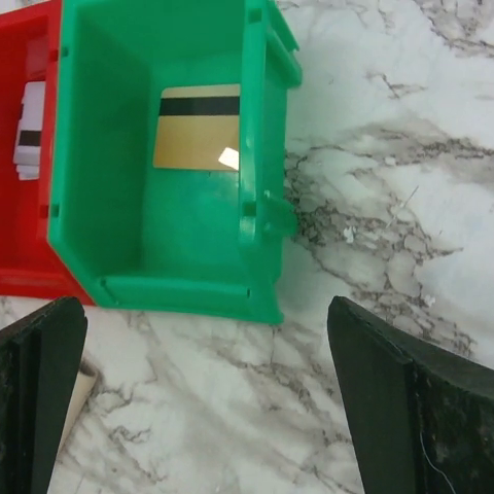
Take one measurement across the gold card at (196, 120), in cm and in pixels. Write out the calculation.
Actual size: about 5.5 cm
Edge pixels: (195, 169), (197, 87)
Size in the image = sqrt((197 - 195)^2 + (169 - 87)^2) = 82 px
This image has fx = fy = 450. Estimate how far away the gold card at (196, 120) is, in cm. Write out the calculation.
Depth = focal length * actual size / size in the image = 450 * 5.5 / 82 = 30.2 cm
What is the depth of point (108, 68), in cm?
26.8
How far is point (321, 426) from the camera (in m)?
0.26
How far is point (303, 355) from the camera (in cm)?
26.4
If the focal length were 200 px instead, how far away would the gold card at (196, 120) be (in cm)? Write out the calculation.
Depth = focal length * actual size / size in the image = 200 * 5.5 / 82 = 13.4 cm
